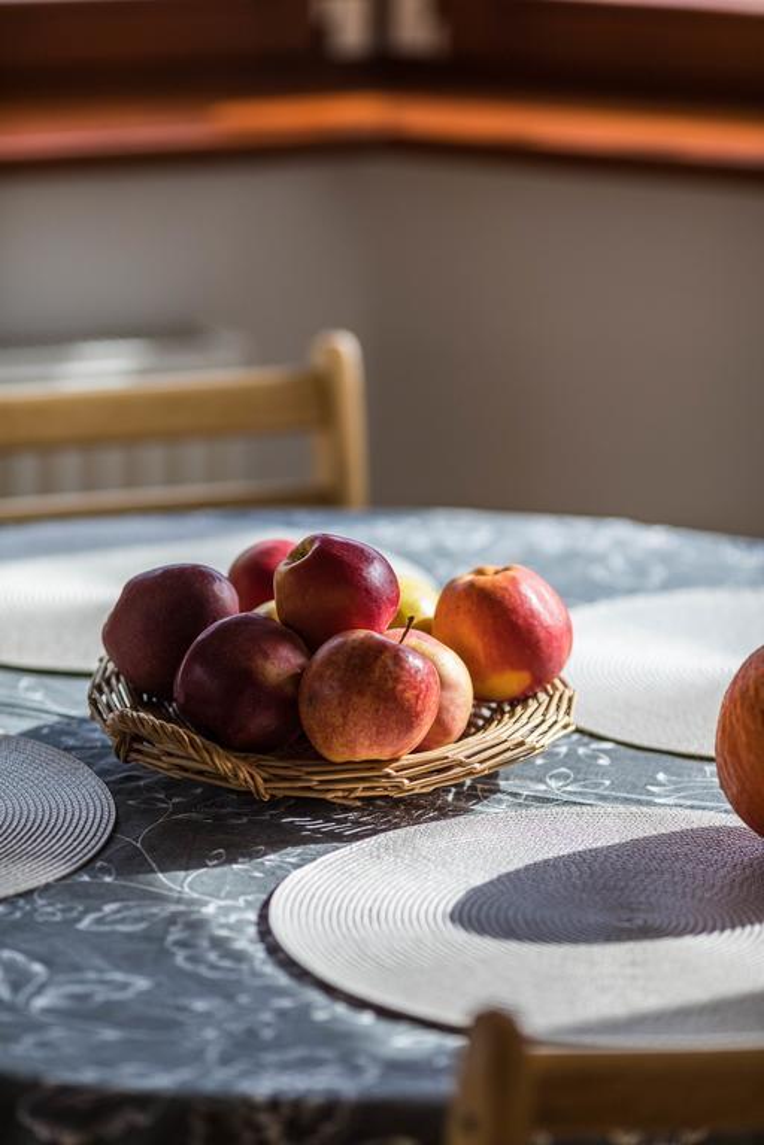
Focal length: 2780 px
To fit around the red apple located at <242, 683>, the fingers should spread 0.07 meters.
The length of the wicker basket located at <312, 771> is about 0.25 meters.
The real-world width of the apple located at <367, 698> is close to 0.07 meters.
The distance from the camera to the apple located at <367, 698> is 1.47 meters.
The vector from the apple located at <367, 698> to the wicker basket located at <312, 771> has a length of 0.05 meters.
